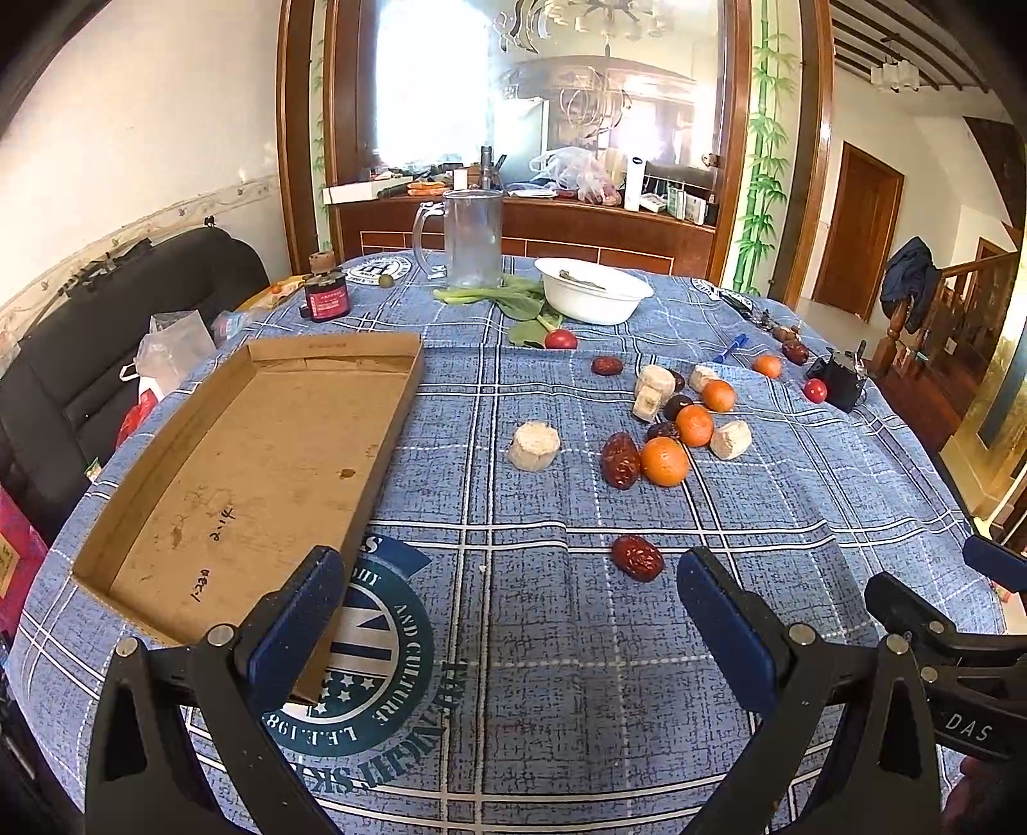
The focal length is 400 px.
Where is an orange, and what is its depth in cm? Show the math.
Position in the image: (665, 459)
Endpoints: (665, 437), (665, 486)
Apparent span = 486 - 437 = 49 px
Actual span ≈ 3.3 cm
Depth = focal length · actual span / apparent span = 400 · 3.3 / 49 = 26.9 cm
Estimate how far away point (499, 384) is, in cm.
35.4
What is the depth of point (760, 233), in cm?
89.9
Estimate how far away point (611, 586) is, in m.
0.20
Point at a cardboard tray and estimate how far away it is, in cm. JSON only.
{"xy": [273, 462], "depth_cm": 26.0}
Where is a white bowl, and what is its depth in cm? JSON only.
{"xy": [611, 306], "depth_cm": 42.8}
